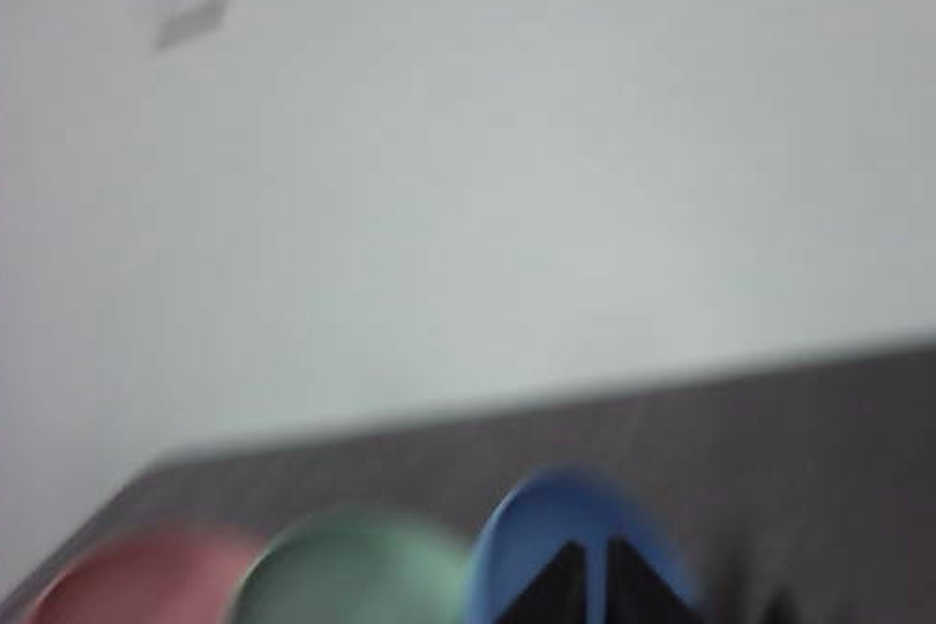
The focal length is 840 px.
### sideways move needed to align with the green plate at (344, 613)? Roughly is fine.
6 in to the left

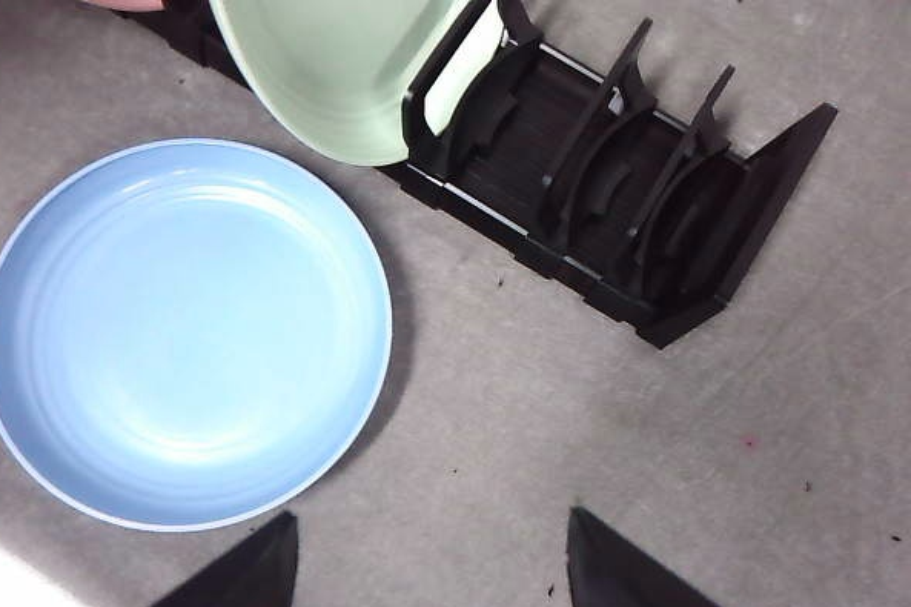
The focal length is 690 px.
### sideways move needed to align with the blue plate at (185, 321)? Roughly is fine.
5 in to the left

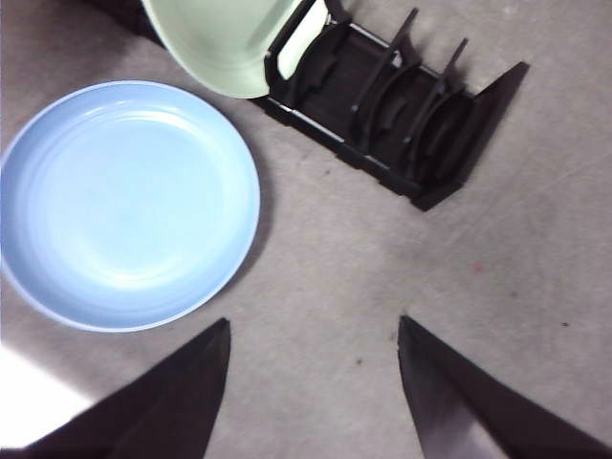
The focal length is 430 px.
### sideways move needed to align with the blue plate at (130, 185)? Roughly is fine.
6 in to the left

